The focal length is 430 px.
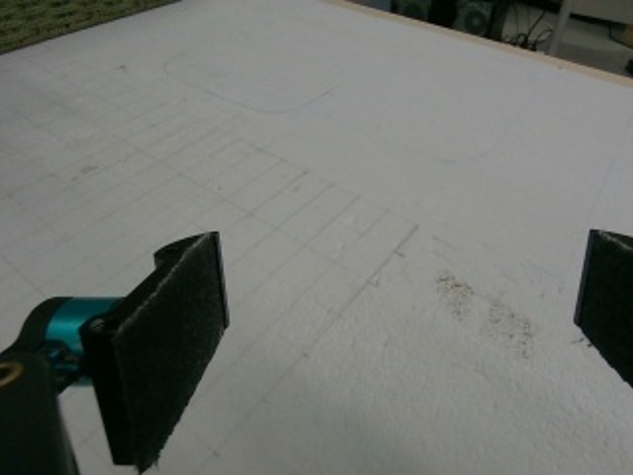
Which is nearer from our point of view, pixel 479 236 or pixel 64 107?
pixel 479 236

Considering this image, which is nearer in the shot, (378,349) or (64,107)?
(378,349)

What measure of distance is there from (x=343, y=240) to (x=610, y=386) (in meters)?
0.133

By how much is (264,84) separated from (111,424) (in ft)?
1.038

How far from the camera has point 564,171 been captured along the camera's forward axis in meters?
0.258

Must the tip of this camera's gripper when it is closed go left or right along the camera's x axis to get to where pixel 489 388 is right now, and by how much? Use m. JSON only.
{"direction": "right", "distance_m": 0.048}

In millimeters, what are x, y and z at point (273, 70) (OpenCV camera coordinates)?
(-34, -139, 362)

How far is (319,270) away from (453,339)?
7.0 cm

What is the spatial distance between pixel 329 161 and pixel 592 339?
0.202 metres

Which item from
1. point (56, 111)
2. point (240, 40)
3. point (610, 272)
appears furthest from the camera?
point (240, 40)

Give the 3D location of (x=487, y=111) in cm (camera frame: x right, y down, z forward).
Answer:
(12.9, -9.4, 31.1)

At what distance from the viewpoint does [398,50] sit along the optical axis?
392mm

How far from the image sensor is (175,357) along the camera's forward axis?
0.079 meters

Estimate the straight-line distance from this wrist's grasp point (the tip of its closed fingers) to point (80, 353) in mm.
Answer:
70

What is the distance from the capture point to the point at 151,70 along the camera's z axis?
0.365 metres

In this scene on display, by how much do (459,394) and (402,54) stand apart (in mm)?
320

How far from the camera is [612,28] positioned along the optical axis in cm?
216.8

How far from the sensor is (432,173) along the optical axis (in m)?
0.260

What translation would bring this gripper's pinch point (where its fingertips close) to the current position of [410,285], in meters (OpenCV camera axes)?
(0.025, 0.016, 0.088)

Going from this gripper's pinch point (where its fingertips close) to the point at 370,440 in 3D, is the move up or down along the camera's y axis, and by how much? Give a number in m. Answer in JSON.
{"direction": "down", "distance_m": 0.065}

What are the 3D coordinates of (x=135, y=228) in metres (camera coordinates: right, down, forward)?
(-0.093, -0.005, 0.231)

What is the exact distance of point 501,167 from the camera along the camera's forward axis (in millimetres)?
263

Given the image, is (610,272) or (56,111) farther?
(56,111)

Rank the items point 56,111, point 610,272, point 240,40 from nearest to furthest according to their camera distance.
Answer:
point 610,272 < point 56,111 < point 240,40

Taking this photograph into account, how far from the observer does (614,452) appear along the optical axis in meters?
0.143

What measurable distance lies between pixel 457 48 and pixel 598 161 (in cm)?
18.9

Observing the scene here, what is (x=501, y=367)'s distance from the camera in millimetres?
168
